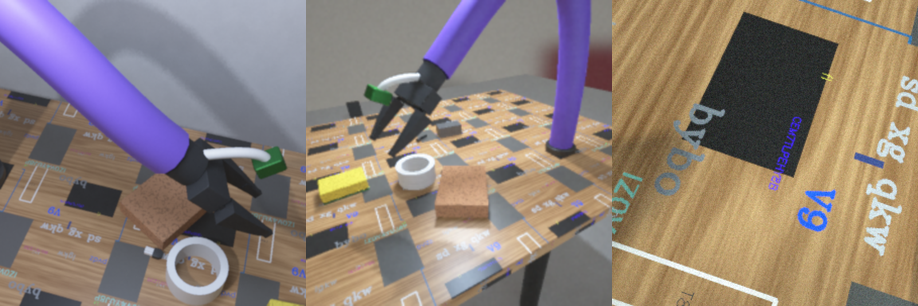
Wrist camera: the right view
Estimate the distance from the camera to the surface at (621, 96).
Roughly 28.2 cm from the viewpoint.
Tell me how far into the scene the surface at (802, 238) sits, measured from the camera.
Approximately 25.6 cm.
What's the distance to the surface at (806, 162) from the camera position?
It's about 27.5 cm away.
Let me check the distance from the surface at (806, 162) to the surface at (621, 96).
I'd say 10.7 cm.
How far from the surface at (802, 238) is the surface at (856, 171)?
Approximately 4.9 cm.
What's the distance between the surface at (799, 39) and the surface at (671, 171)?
11.5 cm
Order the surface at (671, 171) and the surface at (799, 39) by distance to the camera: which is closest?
The surface at (671, 171), by the look of it.
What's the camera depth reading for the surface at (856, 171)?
27.6 cm from the camera.
